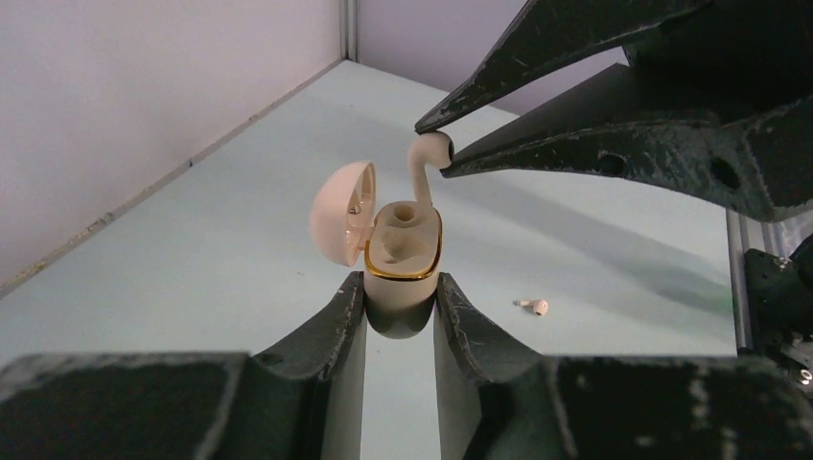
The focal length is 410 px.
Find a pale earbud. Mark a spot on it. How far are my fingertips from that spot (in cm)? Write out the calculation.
Where the fingertips would meet: at (404, 283), depth ~ 14.9 cm
Pale earbud: at (432, 148), depth ~ 15.8 cm
Forward = object depth - fingertip depth = 15.8 - 14.9 = 0.9 cm
Right of the fingertips ~ 1.1 cm
Down from the fingertips ~ -5.1 cm
Distance = sqrt(forward**2 + right**2 + down**2) = sqrt(0.9**2 + 1.1**2 + (-5.1)**2) = 5.3 cm
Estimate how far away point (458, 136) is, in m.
0.674
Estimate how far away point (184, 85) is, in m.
0.541
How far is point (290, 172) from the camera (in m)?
0.580
